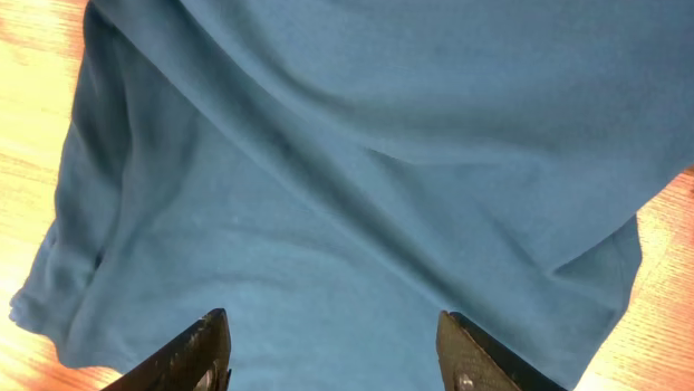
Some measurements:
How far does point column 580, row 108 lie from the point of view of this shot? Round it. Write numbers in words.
Twenty-six centimetres
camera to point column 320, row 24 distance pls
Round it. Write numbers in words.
Twenty-seven centimetres
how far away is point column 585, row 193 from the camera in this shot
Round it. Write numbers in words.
Twenty-seven centimetres
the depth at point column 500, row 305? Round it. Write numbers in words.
Thirty centimetres
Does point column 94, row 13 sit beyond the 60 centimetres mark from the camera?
Nope
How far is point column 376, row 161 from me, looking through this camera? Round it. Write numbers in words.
Twenty-nine centimetres
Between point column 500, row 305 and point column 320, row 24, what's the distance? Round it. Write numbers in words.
Twenty-six centimetres
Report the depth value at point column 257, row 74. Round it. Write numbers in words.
Twenty-eight centimetres
